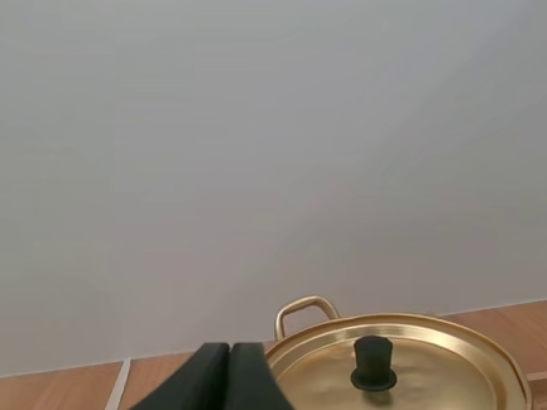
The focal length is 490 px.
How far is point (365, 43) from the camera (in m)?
0.42
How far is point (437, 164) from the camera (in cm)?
46.0
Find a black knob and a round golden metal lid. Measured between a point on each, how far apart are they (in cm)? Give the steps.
Black knob: pixel (372, 375), depth ≈ 28.4 cm
Round golden metal lid: pixel (456, 408), depth ≈ 26.7 cm
Difference in the image plane ≈ 4.5 cm
Depth difference = 28.4 − 26.7 = 1.7 cm
Total distance = √(difference in the image plane² + depth difference²) = √(4.5² + 1.7²) = 4.8 cm
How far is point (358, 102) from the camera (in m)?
0.44
